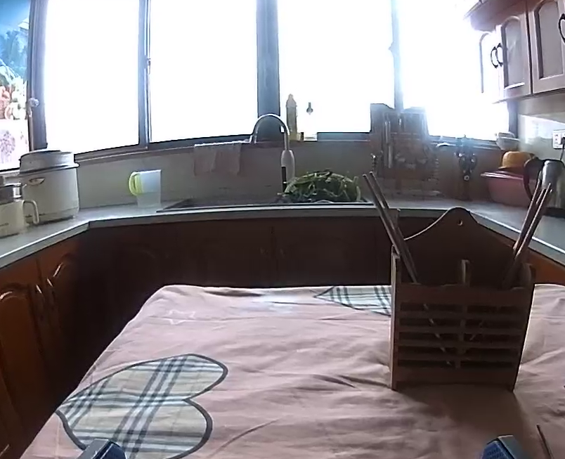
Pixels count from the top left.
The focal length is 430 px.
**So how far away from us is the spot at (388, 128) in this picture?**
1809 millimetres or so.

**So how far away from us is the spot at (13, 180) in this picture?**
1634 millimetres or so.

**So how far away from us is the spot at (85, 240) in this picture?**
1546 millimetres or so.

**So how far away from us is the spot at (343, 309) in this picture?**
652 millimetres or so.

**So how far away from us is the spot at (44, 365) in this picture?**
1195 millimetres or so.

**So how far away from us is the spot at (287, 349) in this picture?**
515 millimetres or so.

